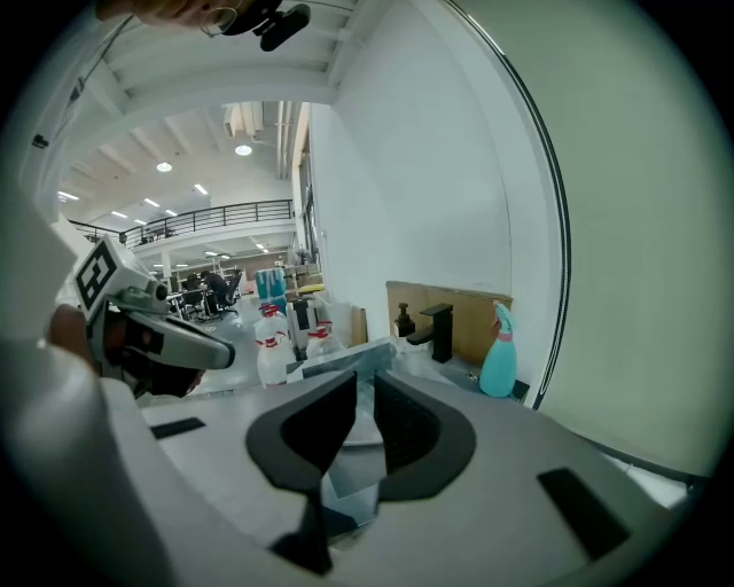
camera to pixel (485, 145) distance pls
around 0.32 m
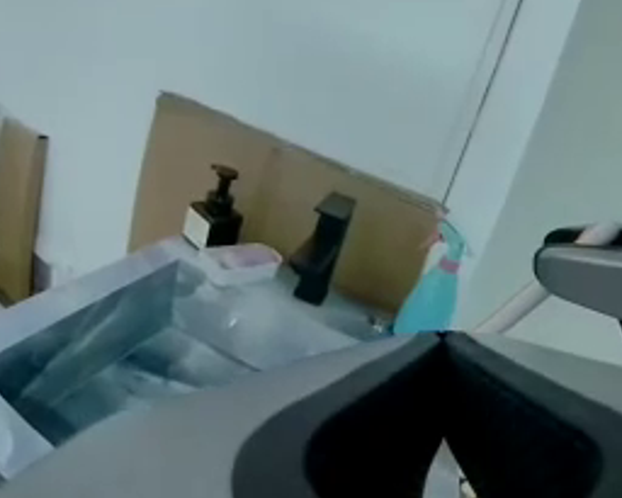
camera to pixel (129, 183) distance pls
around 0.80 m
